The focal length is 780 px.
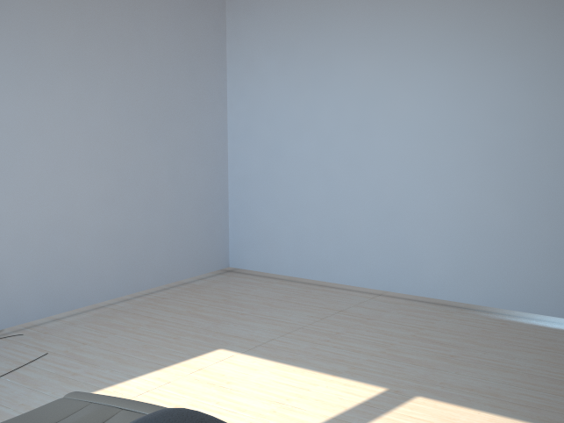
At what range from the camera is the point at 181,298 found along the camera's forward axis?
6401 millimetres

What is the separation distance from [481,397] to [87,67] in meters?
3.64

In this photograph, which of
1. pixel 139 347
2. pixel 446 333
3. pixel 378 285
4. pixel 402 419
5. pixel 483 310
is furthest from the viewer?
pixel 378 285

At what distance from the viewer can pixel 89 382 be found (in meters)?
4.46

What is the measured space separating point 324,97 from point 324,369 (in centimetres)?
272

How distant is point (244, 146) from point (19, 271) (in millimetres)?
2543

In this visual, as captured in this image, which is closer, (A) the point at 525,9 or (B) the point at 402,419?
(B) the point at 402,419

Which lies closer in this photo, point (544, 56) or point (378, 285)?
point (544, 56)

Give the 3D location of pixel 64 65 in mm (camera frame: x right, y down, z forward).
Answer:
(-1602, -1078, 5640)

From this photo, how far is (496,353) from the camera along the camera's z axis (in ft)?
16.6

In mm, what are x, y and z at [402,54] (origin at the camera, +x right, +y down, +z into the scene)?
(934, -1224, 6210)

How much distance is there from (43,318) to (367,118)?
9.91ft

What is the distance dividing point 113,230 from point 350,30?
2521 millimetres

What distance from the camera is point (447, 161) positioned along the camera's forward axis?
610 centimetres

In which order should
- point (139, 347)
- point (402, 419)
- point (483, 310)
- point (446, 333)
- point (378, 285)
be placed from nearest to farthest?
point (402, 419), point (139, 347), point (446, 333), point (483, 310), point (378, 285)

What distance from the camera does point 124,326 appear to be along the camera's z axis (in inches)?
220

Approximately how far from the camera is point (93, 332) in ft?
17.9

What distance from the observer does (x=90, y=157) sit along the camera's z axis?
5.91 metres

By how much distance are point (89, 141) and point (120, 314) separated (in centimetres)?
135

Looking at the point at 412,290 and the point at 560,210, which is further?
the point at 412,290

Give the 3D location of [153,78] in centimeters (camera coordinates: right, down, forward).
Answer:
(-106, -111, 642)

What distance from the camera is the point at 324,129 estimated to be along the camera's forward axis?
21.9 ft

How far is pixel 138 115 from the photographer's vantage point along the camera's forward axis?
630cm
